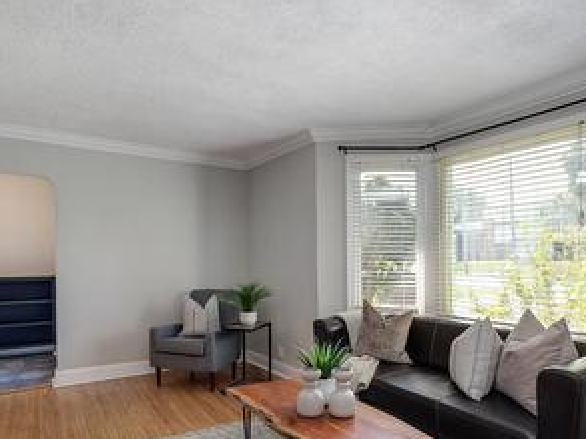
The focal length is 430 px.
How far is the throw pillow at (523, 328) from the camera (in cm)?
272.9
